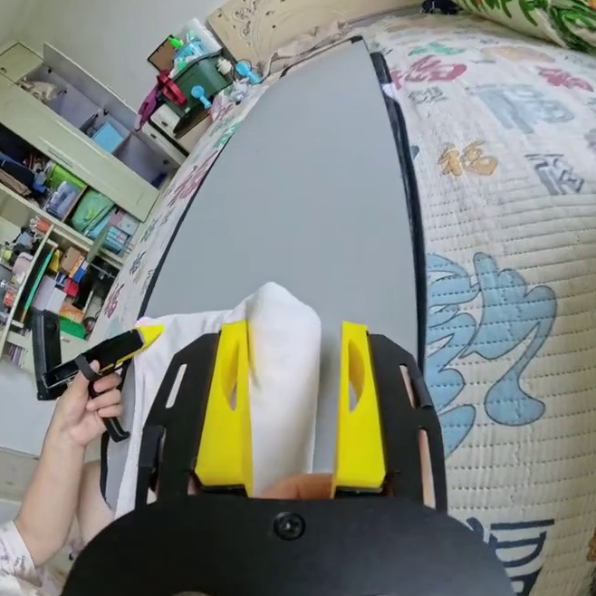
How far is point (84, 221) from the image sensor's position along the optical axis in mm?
3403

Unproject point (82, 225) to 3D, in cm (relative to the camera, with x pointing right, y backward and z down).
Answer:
(-360.5, -338.9, -135.5)

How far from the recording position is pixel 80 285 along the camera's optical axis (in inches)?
142.51

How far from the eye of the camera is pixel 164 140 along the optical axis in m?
3.376

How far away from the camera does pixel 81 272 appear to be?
3.403 metres

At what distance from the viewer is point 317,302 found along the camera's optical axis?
1.381ft

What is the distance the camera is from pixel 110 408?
0.493 m

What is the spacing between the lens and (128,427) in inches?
20.84

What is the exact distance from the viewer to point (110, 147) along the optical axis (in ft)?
12.076

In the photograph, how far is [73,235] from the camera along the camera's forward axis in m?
3.178
